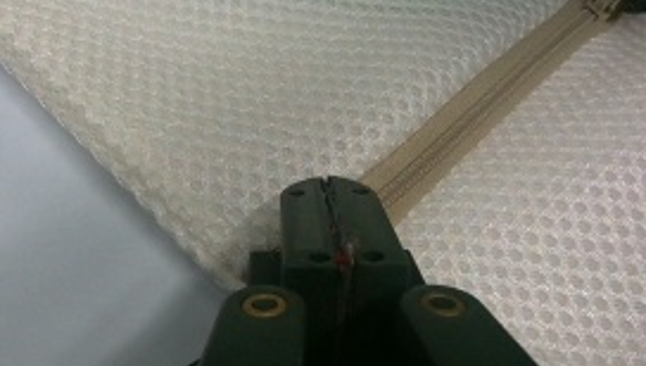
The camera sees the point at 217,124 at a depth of 5 in.
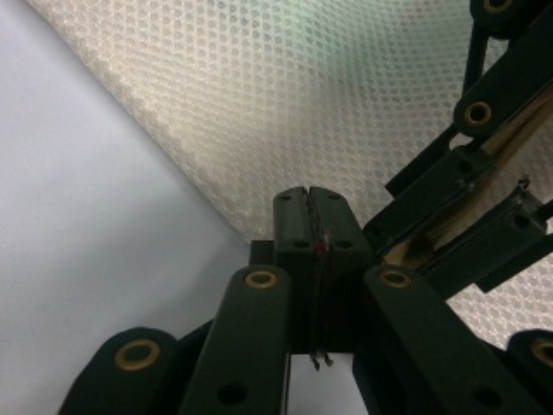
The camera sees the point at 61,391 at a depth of 4 in.
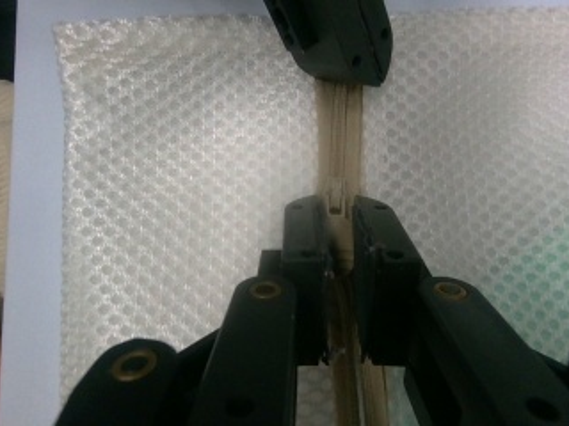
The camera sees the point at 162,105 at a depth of 5 in.
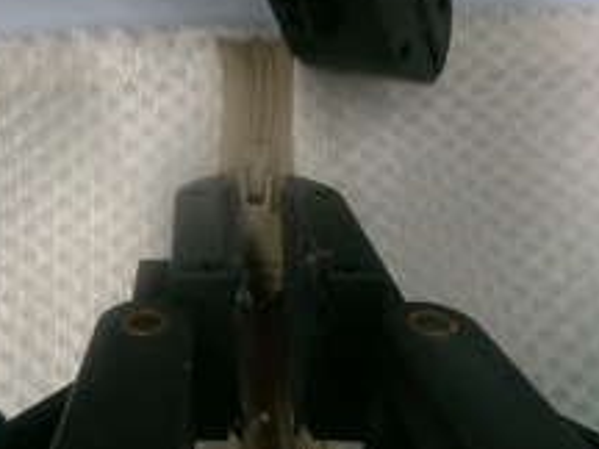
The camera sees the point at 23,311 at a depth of 4 in.
